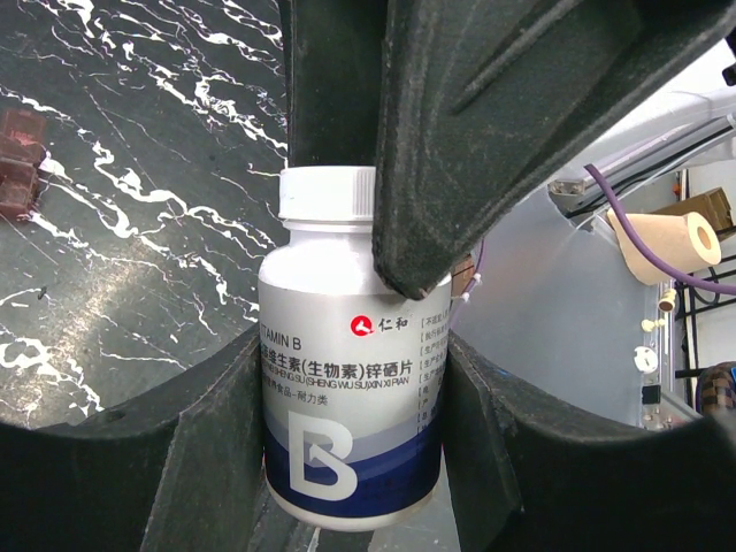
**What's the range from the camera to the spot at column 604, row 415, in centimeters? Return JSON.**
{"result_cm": 63.6}

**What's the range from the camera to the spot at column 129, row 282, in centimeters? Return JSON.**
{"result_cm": 38.5}

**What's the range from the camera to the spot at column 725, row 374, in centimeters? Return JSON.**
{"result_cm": 103.9}

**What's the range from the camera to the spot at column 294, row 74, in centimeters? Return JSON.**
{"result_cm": 12.6}

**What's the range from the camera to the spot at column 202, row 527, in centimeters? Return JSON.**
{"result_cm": 8.1}

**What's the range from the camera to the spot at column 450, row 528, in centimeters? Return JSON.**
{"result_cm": 46.0}

